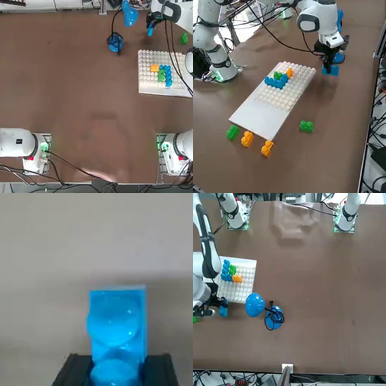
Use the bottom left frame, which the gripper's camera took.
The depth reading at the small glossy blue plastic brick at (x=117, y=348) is 13.1 cm.
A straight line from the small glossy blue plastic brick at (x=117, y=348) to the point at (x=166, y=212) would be 18.9 cm long.
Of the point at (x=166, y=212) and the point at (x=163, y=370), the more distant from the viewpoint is the point at (x=166, y=212).
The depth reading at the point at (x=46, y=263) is 30.4 cm.
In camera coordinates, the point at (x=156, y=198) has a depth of 27.4 cm.
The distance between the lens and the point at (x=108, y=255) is 28.9 cm.
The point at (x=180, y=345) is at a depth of 27.8 cm.
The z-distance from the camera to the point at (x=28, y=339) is 31.4 cm.
